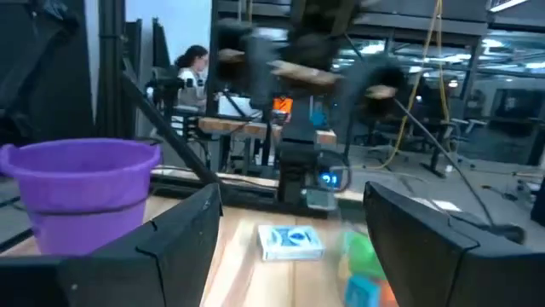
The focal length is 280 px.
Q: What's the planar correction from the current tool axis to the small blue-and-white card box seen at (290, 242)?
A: 1.9 centimetres to the right; 22.0 centimetres down.
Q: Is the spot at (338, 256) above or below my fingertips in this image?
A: Below.
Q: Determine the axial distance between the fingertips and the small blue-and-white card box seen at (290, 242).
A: 24.4 centimetres.
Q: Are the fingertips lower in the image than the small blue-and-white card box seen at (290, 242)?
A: No.
